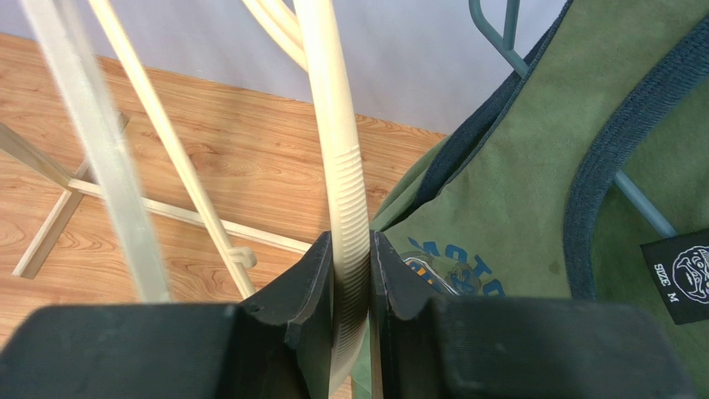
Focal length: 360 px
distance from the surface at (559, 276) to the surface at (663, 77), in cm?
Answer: 13.3cm
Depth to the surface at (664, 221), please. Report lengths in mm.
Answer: 174mm
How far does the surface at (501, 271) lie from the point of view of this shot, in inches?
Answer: 11.2in
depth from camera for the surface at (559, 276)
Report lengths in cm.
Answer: 23.3cm
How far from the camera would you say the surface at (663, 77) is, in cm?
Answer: 14.6cm
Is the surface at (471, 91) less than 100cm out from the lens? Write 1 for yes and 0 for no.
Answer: 1
